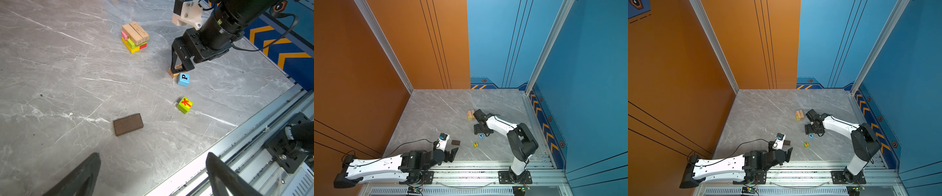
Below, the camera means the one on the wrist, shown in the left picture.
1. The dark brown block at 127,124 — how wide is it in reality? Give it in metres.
0.032
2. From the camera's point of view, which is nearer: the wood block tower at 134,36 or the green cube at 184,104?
green cube
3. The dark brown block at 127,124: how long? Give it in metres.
0.060
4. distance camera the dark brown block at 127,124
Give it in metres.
0.238
